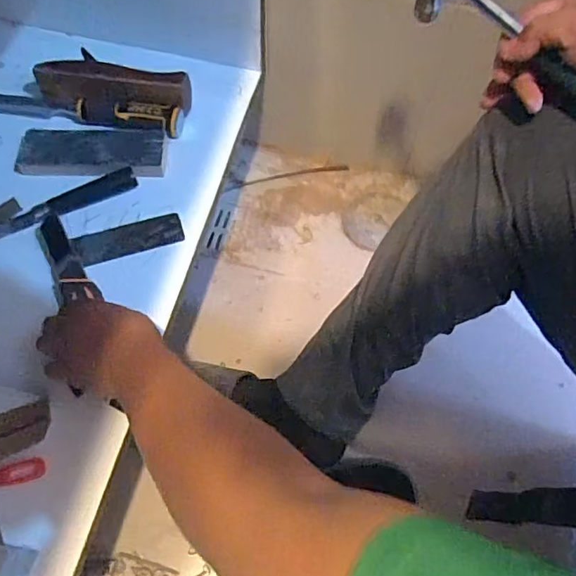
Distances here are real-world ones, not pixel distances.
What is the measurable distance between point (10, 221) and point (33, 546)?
373 millimetres

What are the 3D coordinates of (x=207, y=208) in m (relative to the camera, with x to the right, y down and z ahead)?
(-0.100, -0.096, 0.649)

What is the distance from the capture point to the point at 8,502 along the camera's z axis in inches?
18.69

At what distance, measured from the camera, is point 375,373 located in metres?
0.584

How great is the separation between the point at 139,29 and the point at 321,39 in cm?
24.0

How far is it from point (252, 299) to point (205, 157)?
21.3cm

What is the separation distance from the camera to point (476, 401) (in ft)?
2.394

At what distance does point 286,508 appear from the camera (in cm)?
22.9

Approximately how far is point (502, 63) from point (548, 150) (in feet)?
0.280

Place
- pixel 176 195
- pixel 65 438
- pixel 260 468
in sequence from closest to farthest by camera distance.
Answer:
pixel 260 468
pixel 65 438
pixel 176 195

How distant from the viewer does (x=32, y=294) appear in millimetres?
580

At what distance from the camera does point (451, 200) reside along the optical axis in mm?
539

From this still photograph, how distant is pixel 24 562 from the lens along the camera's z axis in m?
0.451

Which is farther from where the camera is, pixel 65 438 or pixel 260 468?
pixel 65 438

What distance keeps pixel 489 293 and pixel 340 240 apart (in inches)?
12.65

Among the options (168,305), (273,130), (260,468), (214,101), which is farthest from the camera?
(273,130)

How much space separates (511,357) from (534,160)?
1.135ft

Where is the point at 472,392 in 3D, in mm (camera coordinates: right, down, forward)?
(261, 151, 732)

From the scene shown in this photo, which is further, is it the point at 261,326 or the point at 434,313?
the point at 261,326

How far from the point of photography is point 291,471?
0.895ft

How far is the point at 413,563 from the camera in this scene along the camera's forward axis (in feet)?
0.572

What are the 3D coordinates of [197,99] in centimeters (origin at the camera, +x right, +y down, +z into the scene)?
(-12.3, -24.9, 71.6)

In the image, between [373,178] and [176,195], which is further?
[373,178]
